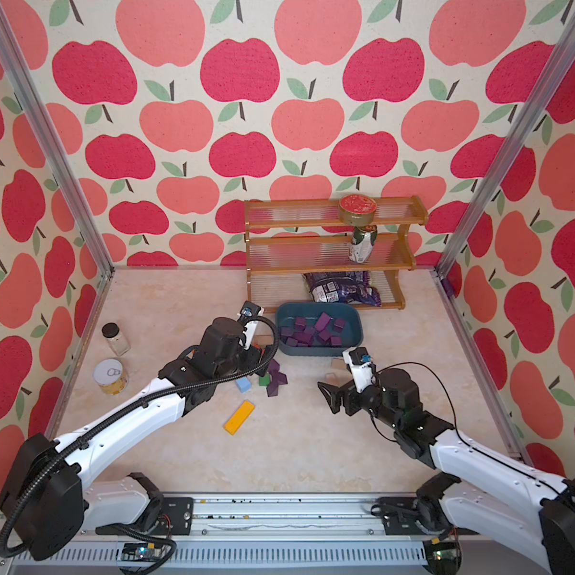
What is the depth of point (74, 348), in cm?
106.9
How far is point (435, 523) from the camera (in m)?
0.67
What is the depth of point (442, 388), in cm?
70.8
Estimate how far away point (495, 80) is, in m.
0.82
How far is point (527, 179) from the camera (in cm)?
88.2
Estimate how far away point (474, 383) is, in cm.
96.4
